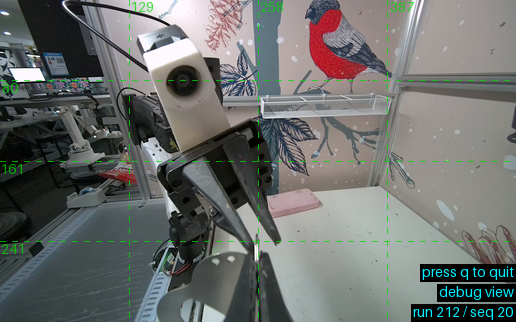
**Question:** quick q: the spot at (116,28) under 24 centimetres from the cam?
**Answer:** No

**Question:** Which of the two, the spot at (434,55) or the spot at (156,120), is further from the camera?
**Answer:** The spot at (434,55)

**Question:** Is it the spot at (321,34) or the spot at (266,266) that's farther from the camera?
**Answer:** The spot at (321,34)

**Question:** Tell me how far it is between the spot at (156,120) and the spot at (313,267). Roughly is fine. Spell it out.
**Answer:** Forty-nine centimetres

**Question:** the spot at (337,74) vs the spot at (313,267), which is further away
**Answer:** The spot at (337,74)

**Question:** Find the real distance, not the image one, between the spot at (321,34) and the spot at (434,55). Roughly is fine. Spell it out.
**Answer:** Thirty-six centimetres

